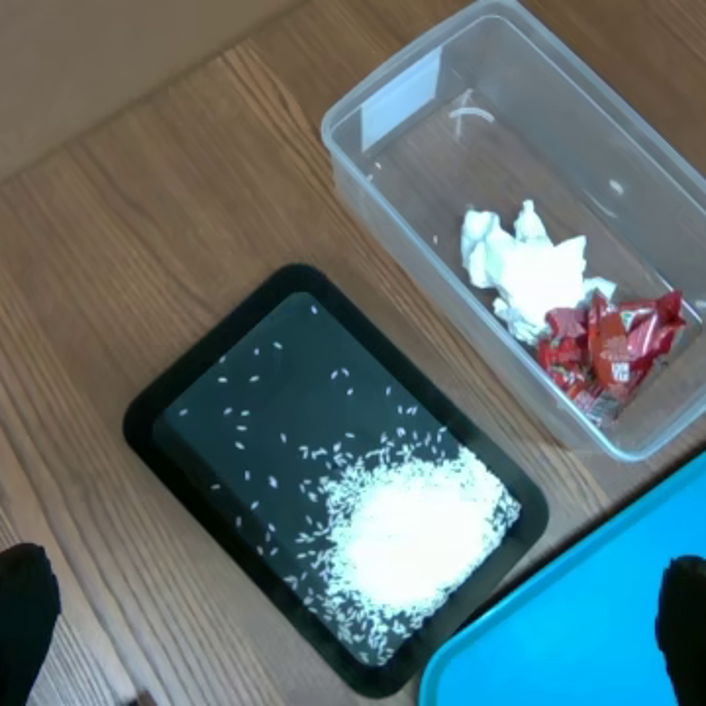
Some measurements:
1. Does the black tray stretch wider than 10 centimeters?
Yes.
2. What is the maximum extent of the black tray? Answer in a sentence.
It comes to about 28.9 centimeters.
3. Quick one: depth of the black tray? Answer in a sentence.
I'd say 49.8 centimeters.
